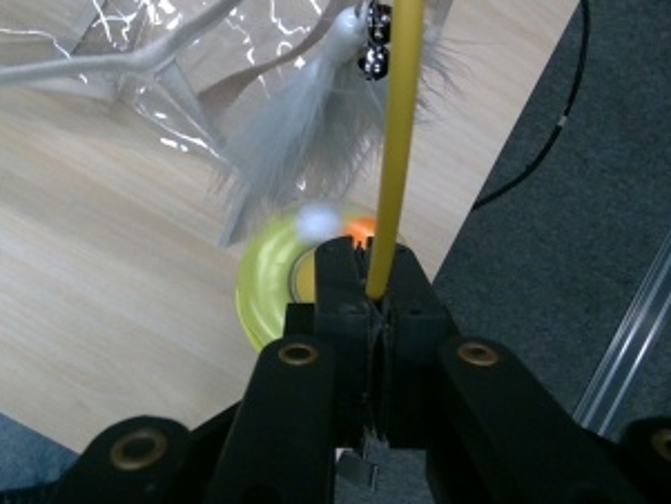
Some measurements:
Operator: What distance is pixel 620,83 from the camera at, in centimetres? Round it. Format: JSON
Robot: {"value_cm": 110}
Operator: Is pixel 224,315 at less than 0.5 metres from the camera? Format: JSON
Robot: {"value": true}
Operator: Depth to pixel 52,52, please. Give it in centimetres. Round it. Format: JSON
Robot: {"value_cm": 37}
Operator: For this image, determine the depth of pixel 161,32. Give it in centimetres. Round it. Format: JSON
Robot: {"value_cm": 38}
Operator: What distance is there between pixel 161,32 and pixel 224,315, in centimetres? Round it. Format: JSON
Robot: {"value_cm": 23}
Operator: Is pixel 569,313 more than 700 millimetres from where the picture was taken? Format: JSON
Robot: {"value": true}
